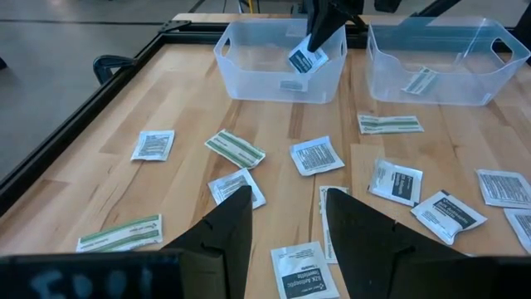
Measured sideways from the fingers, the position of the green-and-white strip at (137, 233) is 15.2 centimeters to the left.
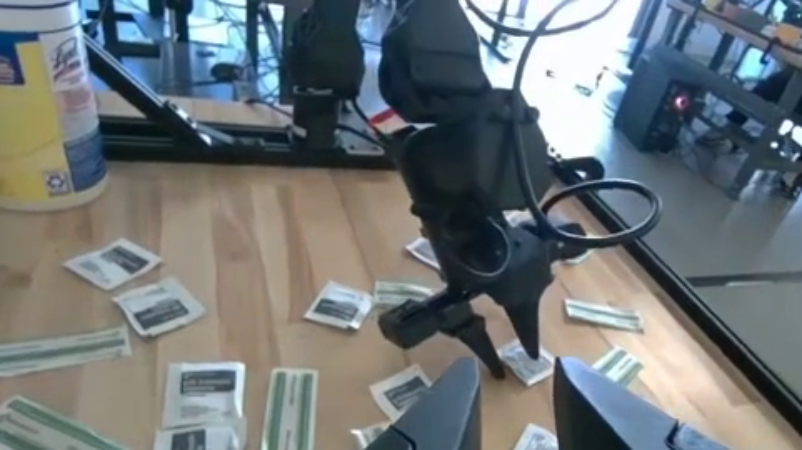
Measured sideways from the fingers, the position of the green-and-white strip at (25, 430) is 29.5 centimeters to the left.
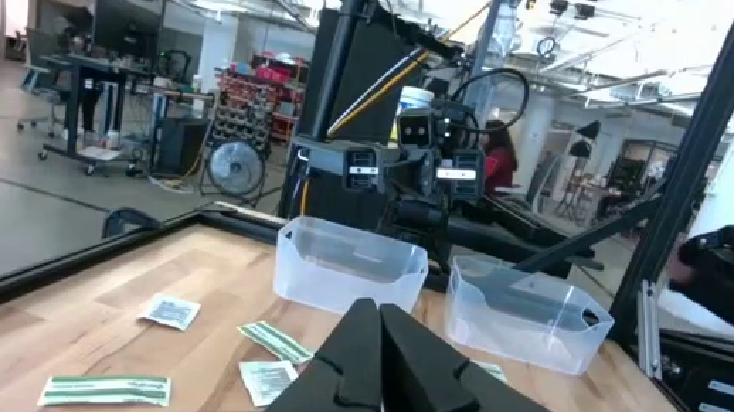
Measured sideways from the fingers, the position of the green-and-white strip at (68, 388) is 19.3 centimeters to the left.
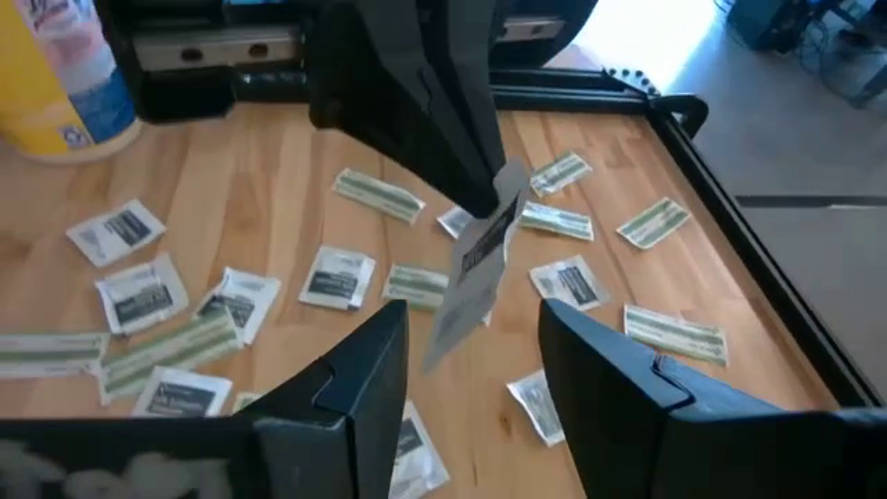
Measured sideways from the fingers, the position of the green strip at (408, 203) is 4.3 centimeters to the left.
